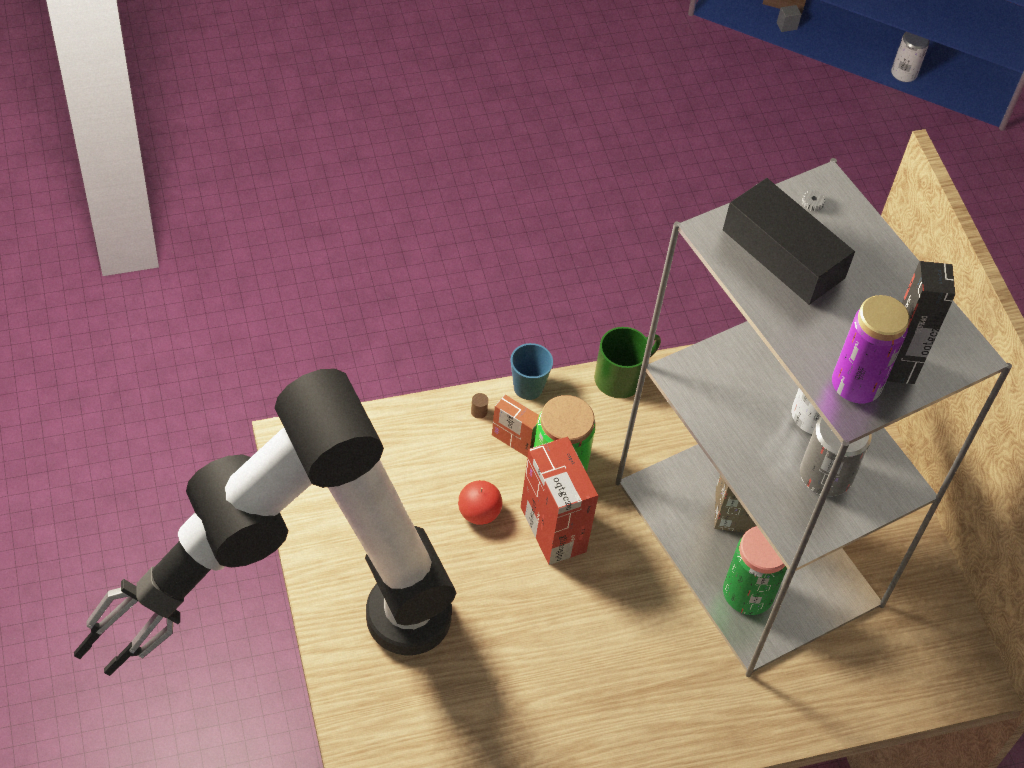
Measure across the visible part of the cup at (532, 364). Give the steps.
Real span ≈ 8.9 cm
Edges: (532, 343), (532, 399)
Apparent span = 399 − 343 = 56 px
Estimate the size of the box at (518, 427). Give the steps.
Real span ≈ 7.4 cm
Edges: (494, 412), (534, 437)
Apparent span = √((534 − 494)² + (437 − 412)²) = 47 px
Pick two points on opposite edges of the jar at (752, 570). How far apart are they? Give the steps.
Real span ≈ 7.7 cm
Edges: (731, 562), (781, 582)
Apparent span = √((781 − 731)² + (582 − 562)²) = 54 px
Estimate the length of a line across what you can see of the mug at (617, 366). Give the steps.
Real span ≈ 11.3 cm
Edges: (611, 396), (626, 327)
Apparent span = √((626 − 611)² + (396 − 327)²) = 71 px
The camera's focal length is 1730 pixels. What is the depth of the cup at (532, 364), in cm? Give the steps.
Distance = focal length × real span / apparent span = 1730 × 8.9 / 56 = 274.9 cm
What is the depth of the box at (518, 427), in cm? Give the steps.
Distance = focal length × real span / apparent span = 1730 × 7.4 / 47 = 272.4 cm
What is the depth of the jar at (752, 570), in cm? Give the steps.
Distance = focal length × real span / apparent span = 1730 × 7.7 / 54 = 246.7 cm
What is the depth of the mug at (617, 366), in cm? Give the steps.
Distance = focal length × real span / apparent span = 1730 × 11.3 / 71 = 275.3 cm
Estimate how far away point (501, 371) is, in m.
3.749
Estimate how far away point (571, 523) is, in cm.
253.7
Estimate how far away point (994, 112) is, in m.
4.287
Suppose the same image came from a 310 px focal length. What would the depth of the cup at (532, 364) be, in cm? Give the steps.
Distance = focal length × real span / apparent span = 310 × 8.9 / 56 = 49.3 cm
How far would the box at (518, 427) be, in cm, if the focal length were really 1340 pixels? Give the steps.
Distance = focal length × real span / apparent span = 1340 × 7.4 / 47 = 211.0 cm
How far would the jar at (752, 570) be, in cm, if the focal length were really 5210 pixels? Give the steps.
Distance = focal length × real span / apparent span = 5210 × 7.7 / 54 = 742.9 cm
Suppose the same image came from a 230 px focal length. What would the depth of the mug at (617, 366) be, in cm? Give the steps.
Distance = focal length × real span / apparent span = 230 × 11.3 / 71 = 36.6 cm
